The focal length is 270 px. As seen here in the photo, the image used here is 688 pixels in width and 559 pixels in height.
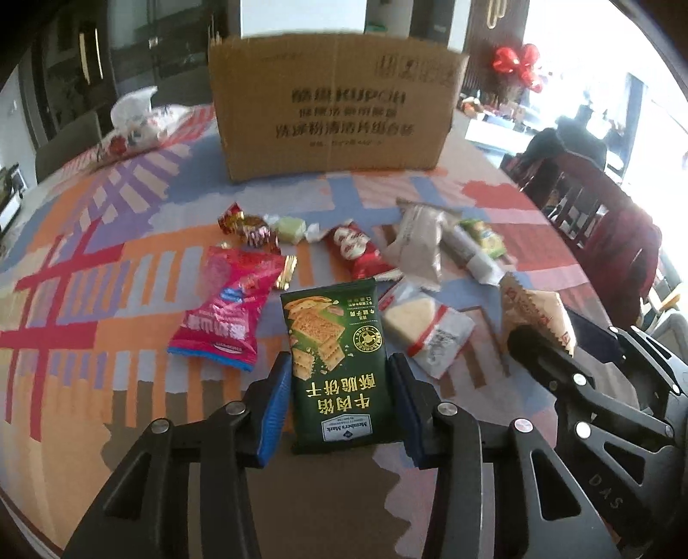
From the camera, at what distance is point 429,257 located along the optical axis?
16.6cm

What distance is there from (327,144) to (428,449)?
249 mm

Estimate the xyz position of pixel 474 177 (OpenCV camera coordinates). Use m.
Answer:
(0.168, -0.145, 0.279)

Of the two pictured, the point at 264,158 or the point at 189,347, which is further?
the point at 264,158

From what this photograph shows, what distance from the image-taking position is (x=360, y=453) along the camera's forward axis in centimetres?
11.6

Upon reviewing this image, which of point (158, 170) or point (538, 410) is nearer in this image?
point (538, 410)

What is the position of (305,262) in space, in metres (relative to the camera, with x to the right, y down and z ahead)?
(-0.024, -0.021, 0.183)

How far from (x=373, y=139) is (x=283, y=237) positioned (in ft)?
0.452

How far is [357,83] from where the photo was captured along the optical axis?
173 millimetres

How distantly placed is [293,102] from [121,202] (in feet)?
0.802

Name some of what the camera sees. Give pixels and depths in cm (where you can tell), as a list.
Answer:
- cardboard box (335, 107): 19.1 cm
- bench (86, 301)

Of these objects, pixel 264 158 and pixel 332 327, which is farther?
pixel 264 158

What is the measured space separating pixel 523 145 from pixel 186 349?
9.589 feet

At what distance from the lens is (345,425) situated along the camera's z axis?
0.103 m

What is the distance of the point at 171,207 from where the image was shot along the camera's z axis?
0.219 meters

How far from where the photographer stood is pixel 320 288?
133 mm

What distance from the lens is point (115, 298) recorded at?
15.6cm

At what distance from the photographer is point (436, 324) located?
0.149 metres
